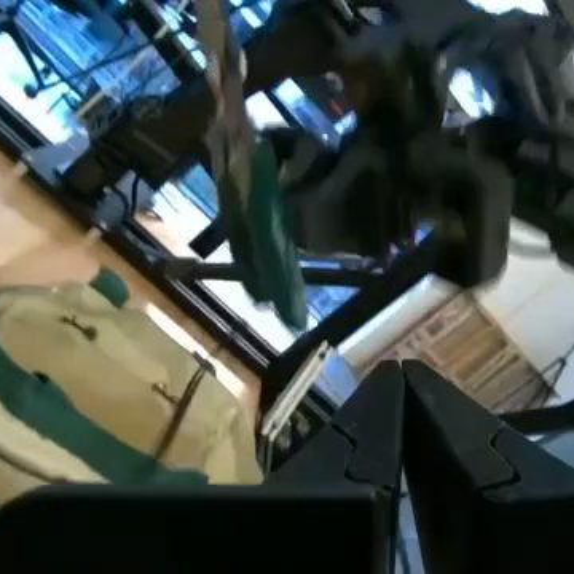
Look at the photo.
How far away does the bag at (45,393) sit from the point where this was shot, in cm? Number only. 26.4
Give the lateral move that would center the gripper on the bag at (45,393). In cm, please. 16.7 to the left
Teleop check: in the wrist view, should I jog up or down to line up with the bag at (45,393), and how far, in cm? 8.4 down
